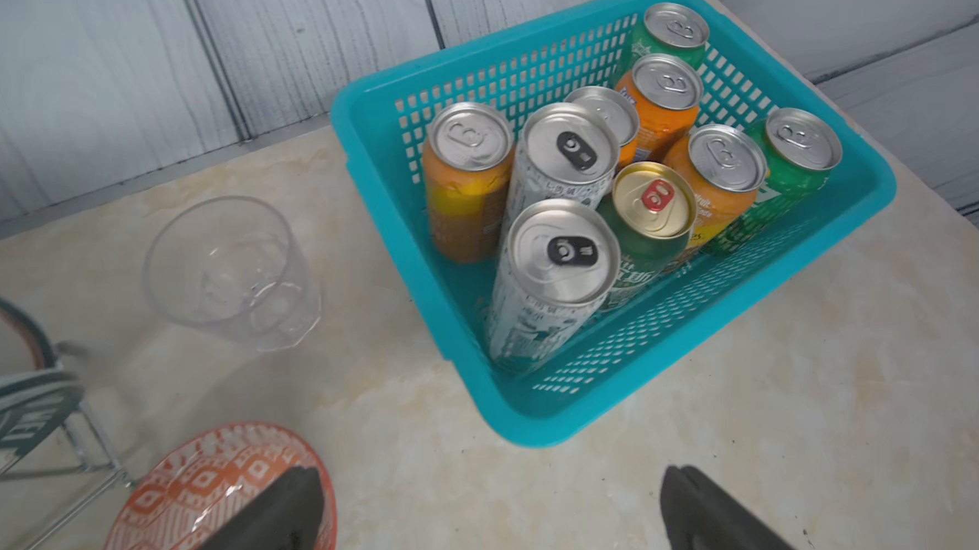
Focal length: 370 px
How should I move, left or right, to get my gripper in line with the white can at pixel (x=558, y=268)?
=> right
What lateral offset do the fingertips have to make up to be aligned with the orange patterned bowl at pixel (x=215, y=473)? (in inches)
=> 6.3 inches left
tcp to the orange patterned bowl at pixel (x=215, y=473) along the approach axis, how far
(in inches)
=> approximately 3.3 inches
